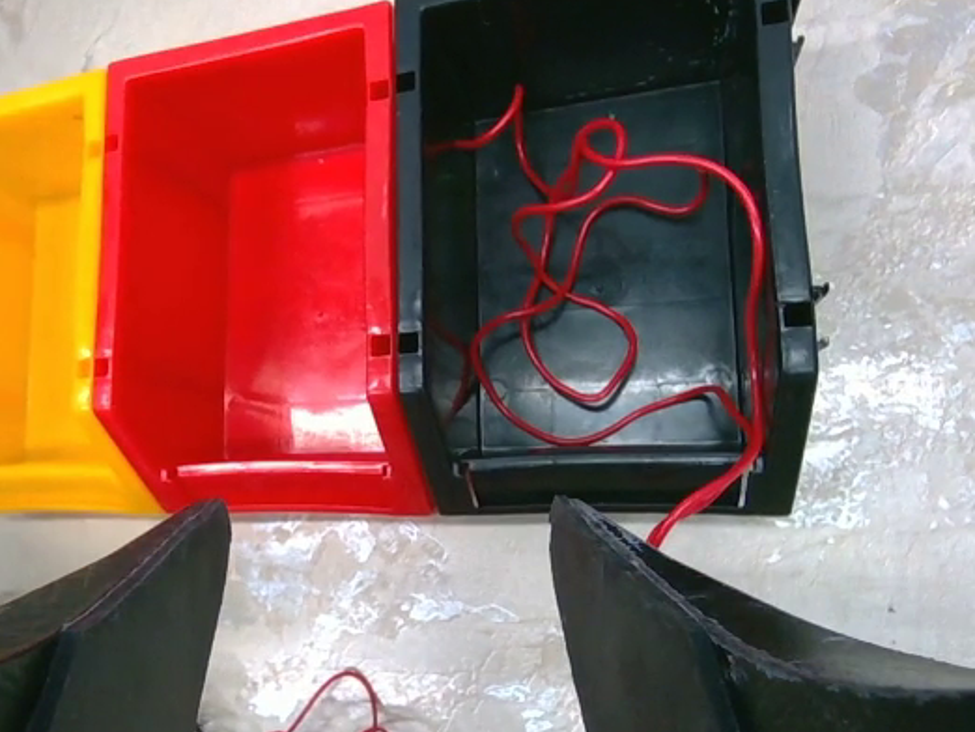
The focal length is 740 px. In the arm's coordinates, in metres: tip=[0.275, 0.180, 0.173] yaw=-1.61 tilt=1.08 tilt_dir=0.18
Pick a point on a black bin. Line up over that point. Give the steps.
Black bin: at (682, 53)
Spot straight below the gripper: (533, 531)
Offset right in the picture ~ 0.066 m
Offset up in the picture ~ 0.172 m
Picture right, in the arm's axes = (cos(yaw), sin(yaw)) = (cos(-1.61), sin(-1.61)) = (-0.039, -0.999)
Picture up, in the arm's axes = (-sin(yaw), cos(yaw)) = (0.999, -0.039)
Move = offset right * picture right + offset up * picture up = 0.066 * (-0.039, -0.999) + 0.172 * (0.999, -0.039) = (0.169, -0.073) m
Target = tip + move = (0.275, 0.180) + (0.169, -0.073) = (0.444, 0.107) m
Length of the move = sqrt(0.169**2 + (-0.073)**2) = 0.184 m
Lined up already (within 0.02 m)? 0.184 >= 0.02, so no
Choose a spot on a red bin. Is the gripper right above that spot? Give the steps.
Red bin: at (247, 337)
Spot straight below the gripper: (533, 531)
Offset right in the picture ~ -0.128 m
Offset up in the picture ~ 0.090 m
Picture right, in the arm's axes = (cos(yaw), sin(yaw)) = (cos(-1.61), sin(-1.61)) = (-0.039, -0.999)
Picture up, in the arm's axes = (-sin(yaw), cos(yaw)) = (0.999, -0.039)
Move = offset right * picture right + offset up * picture up = -0.128 * (-0.039, -0.999) + 0.090 * (0.999, -0.039) = (0.095, 0.124) m
Target = tip + move = (0.275, 0.180) + (0.095, 0.124) = (0.370, 0.304) m
Length of the move = sqrt(0.095**2 + 0.124**2) = 0.156 m
Lined up (within 0.02 m)? 0.156 >= 0.02, so no
